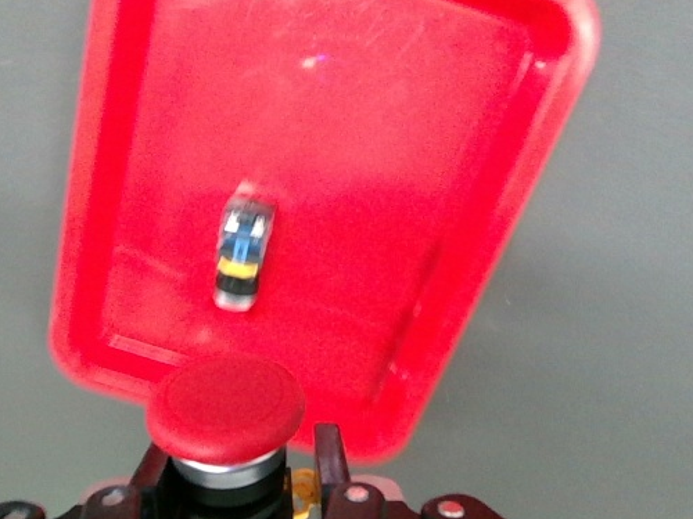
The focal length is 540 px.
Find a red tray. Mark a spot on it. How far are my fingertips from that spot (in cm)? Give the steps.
Where the fingertips would meet: at (250, 477), depth ≈ 16.4 cm
Red tray: at (386, 85), depth ≈ 32.2 cm
Ahead = object depth - fingertip depth = 32.2 - 16.4 = 15.8 cm
Right of the fingertips ≈ 7.1 cm
Down from the fingertips ≈ -17.6 cm
Distance = √(ahead² + right² + down²) = √(15.8² + 7.1² + (-17.6)²) = 24.7 cm
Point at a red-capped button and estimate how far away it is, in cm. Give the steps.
Position in the image: (226, 410)
Edges: (147, 410), (302, 410)
Apparent size = 302 - 147 = 155 px
Physical size ≈ 3.5 cm
Distance = focal length · physical size / apparent size = 540 · 3.5 / 155 = 12.2 cm
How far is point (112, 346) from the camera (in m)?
0.407
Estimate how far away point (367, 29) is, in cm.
31.1
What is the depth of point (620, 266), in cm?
35.5
